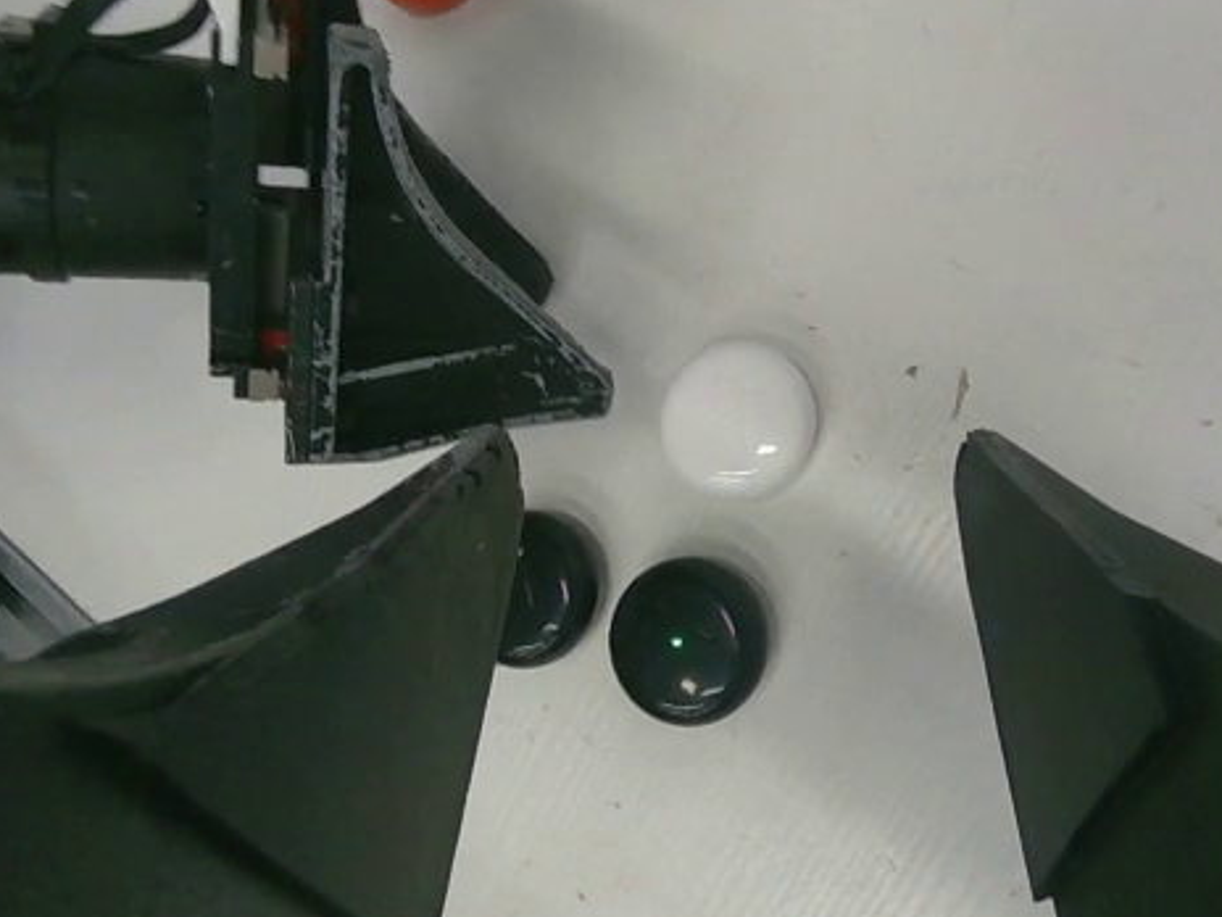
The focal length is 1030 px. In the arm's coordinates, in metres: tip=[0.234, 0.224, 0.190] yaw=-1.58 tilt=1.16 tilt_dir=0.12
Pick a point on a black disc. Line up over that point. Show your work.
Black disc: at (688, 628)
Where the gripper would land: (902, 531)
Offset right in the image ≈ -0.061 m
Offset up in the image ≈ -0.029 m
Image right, in the arm's axes = (cos(yaw), sin(yaw)) = (cos(-1.58), sin(-1.58)) = (-0.009, -1.000)
Image up, in the arm's axes = (-sin(yaw), cos(yaw)) = (1.000, -0.009)
Move = offset right · image right + offset up · image up = -0.061 · (-0.009, -1.000) + (-0.029) · (1.000, -0.009) = (-0.028, 0.061) m
Goal = tip + move = (0.234, 0.224) + (-0.028, 0.061) = (0.206, 0.285) m
Length of the move = √((-0.028)² + 0.061²) = 0.067 m
Lined up to begin with (within 0.02 m)? 0.067 ≥ 0.02, so no
